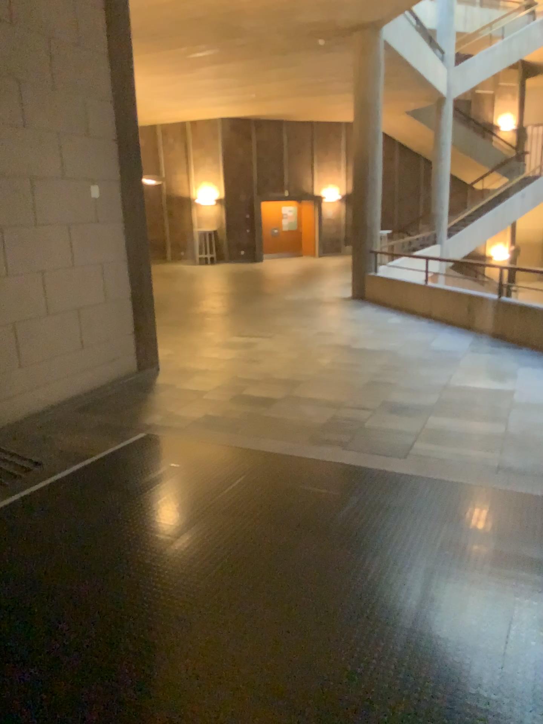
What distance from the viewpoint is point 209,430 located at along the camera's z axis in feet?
15.7

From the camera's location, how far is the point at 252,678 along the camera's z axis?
6.74ft

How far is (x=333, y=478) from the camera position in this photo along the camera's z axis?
3.85m

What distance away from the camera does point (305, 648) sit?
2.21 meters

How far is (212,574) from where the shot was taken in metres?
2.71

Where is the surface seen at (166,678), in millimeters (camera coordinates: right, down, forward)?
(-361, 1133, 2062)

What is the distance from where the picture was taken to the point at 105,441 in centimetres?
456

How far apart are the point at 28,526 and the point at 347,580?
5.77 ft

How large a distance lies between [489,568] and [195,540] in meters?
1.44

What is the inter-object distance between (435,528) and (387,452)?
1.16 metres

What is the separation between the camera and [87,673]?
208 centimetres

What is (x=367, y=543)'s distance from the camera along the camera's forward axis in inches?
117

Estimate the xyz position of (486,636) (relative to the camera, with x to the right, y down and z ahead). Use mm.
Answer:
(835, 1090, 2283)

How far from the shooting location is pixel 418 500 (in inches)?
137

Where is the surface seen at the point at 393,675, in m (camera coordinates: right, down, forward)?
(0.43, 1.13, 2.08)

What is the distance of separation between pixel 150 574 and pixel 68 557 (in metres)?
0.45
